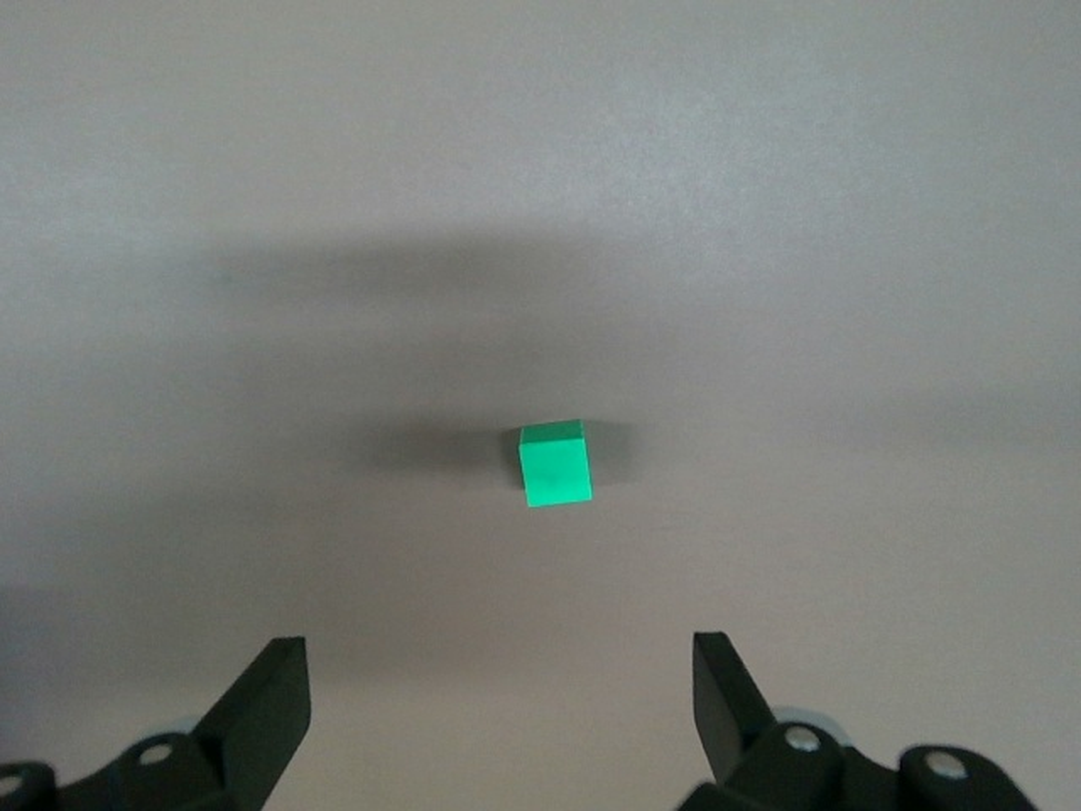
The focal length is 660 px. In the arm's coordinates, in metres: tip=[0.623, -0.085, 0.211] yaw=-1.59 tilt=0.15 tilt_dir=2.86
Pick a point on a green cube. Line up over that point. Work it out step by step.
Green cube: pixel (556, 465)
Spot straight below the gripper: (536, 411)
Gap right in the picture ~ 0.011 m
Gap up in the picture ~ -0.021 m
Picture right, in the arm's axes = (cos(yaw), sin(yaw)) = (cos(-1.59), sin(-1.59)) = (-0.019, -1.000)
Picture up, in the arm's axes = (-sin(yaw), cos(yaw)) = (1.000, -0.019)
Move = gap right * picture right + gap up * picture up = 0.011 * (-0.019, -1.000) + (-0.021) * (1.000, -0.019) = (-0.021, -0.011) m
Goal = tip + move = (0.623, -0.085) + (-0.021, -0.011) = (0.602, -0.096) m
Distance to move = sqrt((-0.021)**2 + (-0.011)**2) = 0.024 m
Lined up before the move (within 0.02 m)? 0.024 >= 0.02, so no
